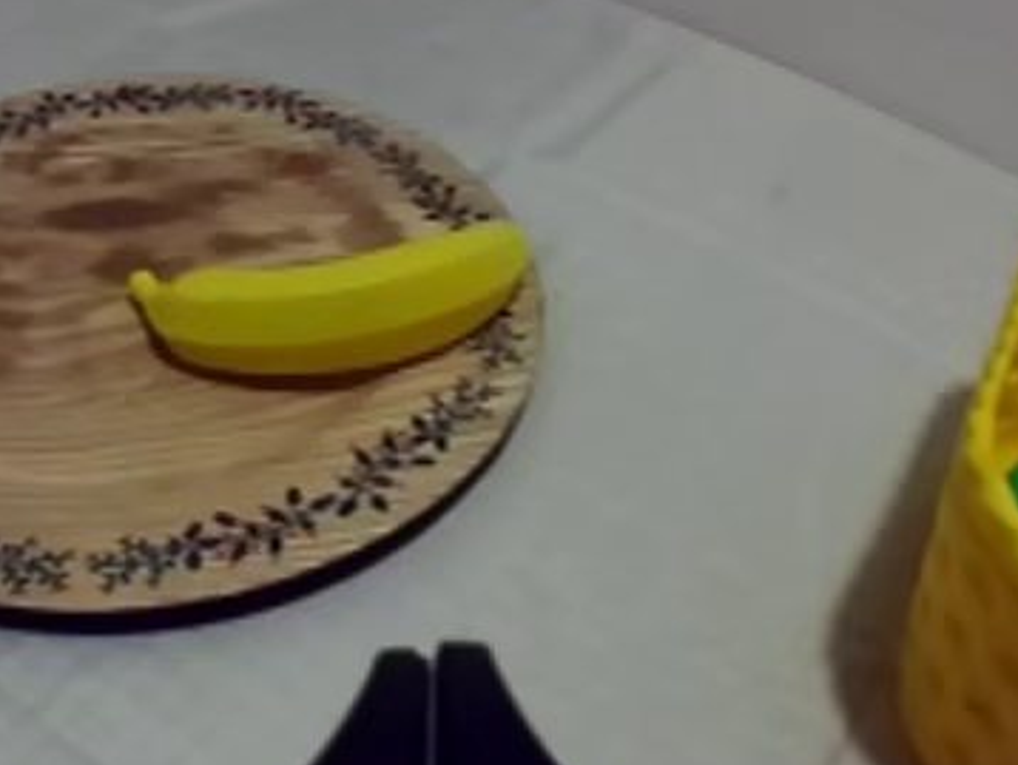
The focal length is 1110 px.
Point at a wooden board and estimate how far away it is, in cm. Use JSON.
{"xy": [35, 473], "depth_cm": 32.7}
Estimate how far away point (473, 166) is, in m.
0.484
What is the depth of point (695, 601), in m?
0.334
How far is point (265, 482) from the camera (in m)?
0.334
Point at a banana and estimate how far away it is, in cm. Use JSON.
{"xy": [354, 314], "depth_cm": 35.5}
